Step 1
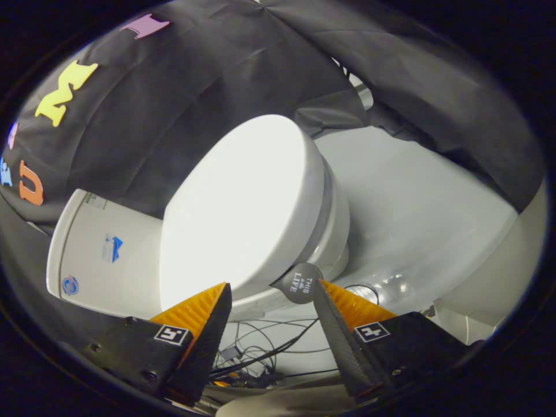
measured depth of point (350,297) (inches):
4.4
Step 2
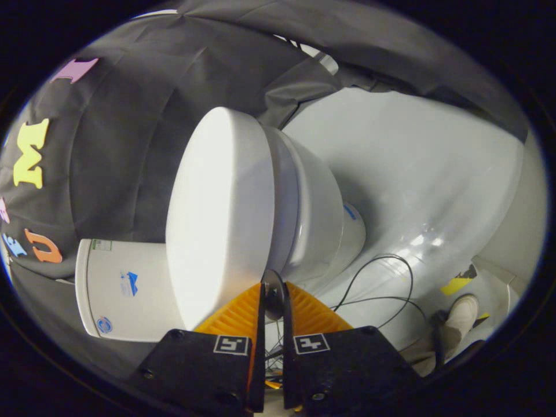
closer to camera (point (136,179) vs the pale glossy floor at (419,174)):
pale glossy floor at (419,174)
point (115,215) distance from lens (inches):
29.2
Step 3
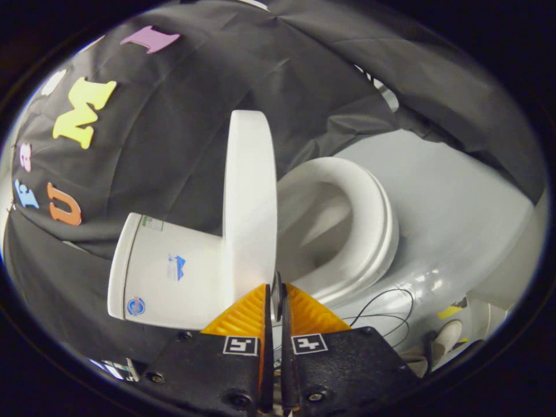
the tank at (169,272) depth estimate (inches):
15.5
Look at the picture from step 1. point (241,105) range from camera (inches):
32.3
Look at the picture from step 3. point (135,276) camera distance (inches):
12.3
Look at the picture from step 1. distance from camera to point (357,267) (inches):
19.7
